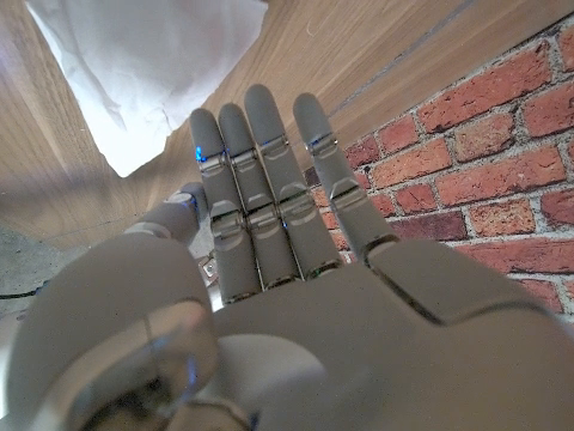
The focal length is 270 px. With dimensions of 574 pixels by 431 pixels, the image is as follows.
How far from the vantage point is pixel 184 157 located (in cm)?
35.5

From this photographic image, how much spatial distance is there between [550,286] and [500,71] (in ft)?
1.123

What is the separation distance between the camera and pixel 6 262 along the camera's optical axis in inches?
24.65

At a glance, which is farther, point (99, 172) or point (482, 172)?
point (482, 172)

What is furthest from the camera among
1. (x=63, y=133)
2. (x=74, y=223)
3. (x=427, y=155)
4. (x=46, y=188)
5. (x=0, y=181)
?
(x=427, y=155)

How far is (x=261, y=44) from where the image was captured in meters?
0.201

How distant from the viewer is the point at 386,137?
0.662 m

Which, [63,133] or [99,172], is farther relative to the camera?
[99,172]

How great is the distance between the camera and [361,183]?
75.1 centimetres

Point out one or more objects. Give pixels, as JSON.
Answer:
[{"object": "tissue", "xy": [146, 72]}]

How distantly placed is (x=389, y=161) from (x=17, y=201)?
2.270 ft

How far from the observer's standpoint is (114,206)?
1.464ft

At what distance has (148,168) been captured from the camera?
0.340m

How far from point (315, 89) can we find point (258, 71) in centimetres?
10.3

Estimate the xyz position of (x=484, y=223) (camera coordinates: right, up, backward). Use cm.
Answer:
(36.9, -1.5, -56.0)

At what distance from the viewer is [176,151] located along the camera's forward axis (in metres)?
0.322

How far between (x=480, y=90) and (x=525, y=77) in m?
0.056

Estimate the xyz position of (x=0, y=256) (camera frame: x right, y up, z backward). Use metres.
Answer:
(-0.770, -0.102, -0.617)
